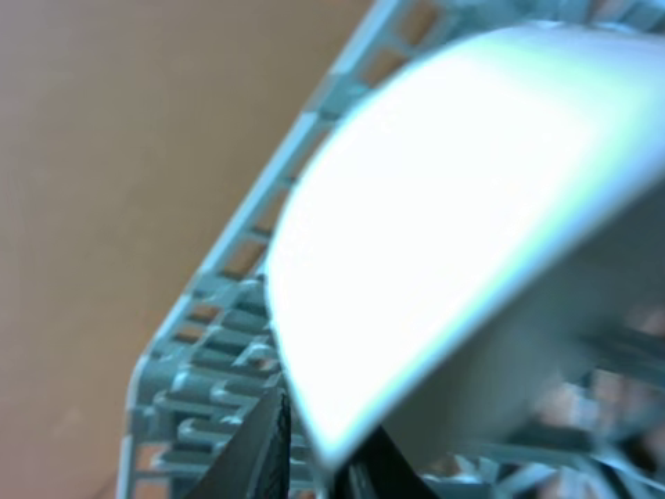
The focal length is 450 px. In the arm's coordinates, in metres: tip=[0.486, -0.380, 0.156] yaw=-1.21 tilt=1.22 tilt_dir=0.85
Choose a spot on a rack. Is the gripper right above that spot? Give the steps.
Rack: at (196, 381)
Spot straight below the gripper: (605, 463)
Offset right in the image ≈ -0.366 m
Offset up in the image ≈ 0.104 m
Image right, in the arm's axes = (cos(yaw), sin(yaw)) = (cos(-1.21), sin(-1.21)) = (0.353, -0.936)
Image up, in the arm's axes = (-sin(yaw), cos(yaw)) = (0.936, 0.353)
Move = offset right × image right + offset up × image up = -0.366 × (0.353, -0.936) + 0.104 × (0.936, 0.353) = (-0.032, 0.379) m
Target = tip + move = (0.486, -0.380) + (-0.032, 0.379) = (0.454, -0.001) m
Length of the move = √((-0.032)² + 0.379²) = 0.380 m
Lined up (within 0.02 m)? 0.380 ≥ 0.02, so no
